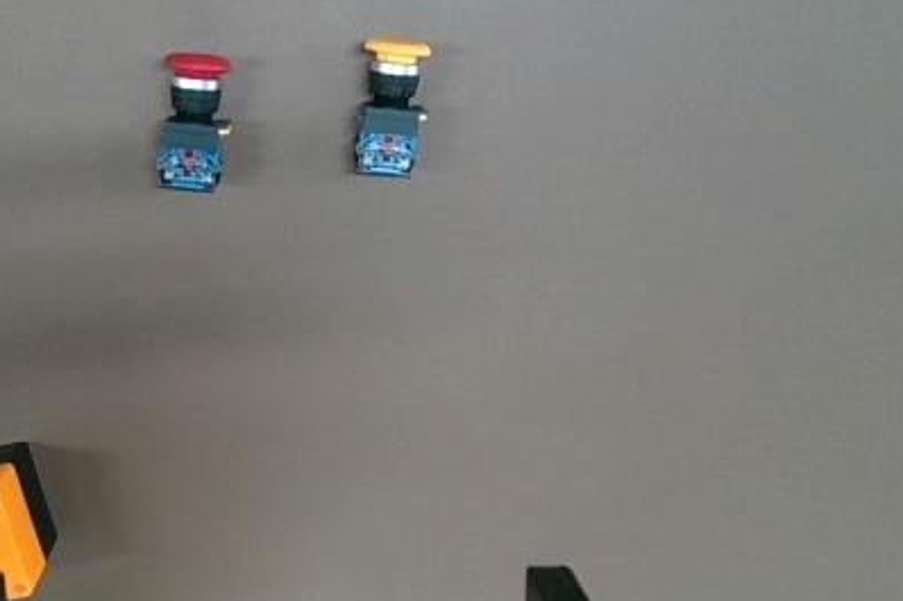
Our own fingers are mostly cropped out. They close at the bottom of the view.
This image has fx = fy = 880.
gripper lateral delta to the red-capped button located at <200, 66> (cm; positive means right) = -6
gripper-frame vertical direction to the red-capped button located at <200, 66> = up
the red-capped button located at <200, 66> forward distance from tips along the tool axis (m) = 0.35
